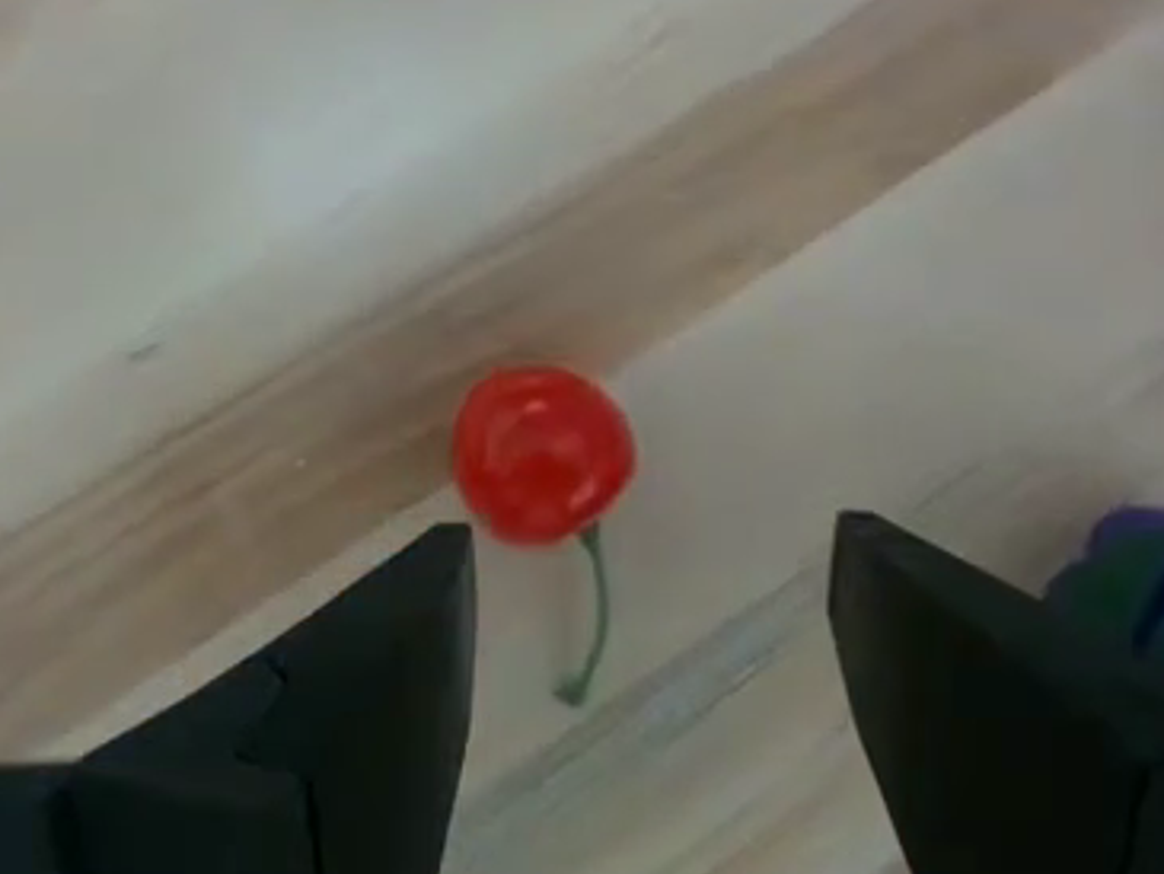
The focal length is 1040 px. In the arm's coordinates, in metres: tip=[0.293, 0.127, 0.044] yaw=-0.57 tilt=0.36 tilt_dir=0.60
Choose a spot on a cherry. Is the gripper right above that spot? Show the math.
Cherry: pixel (543, 454)
Going straight down, the gripper lands at: (589, 515)
Gap right in the picture ≈ -0.007 m
Gap up in the picture ≈ 0.009 m
Picture right, in the arm's axes = (cos(yaw), sin(yaw)) = (cos(-0.57), sin(-0.57)) = (0.842, -0.540)
Picture up, in the arm's axes = (-sin(yaw), cos(yaw)) = (0.540, 0.842)
Move = gap right · picture right + gap up · picture up = -0.007 · (0.842, -0.540) + 0.009 · (0.540, 0.842) = (-0.001, 0.011) m
New position = tip + move = (0.293, 0.127) + (-0.001, 0.011) = (0.292, 0.138) m
Length of the move = √((-0.001)² + 0.011²) = 0.011 m
Lined up (within 0.02 m)? 0.011 < 0.02, so yes
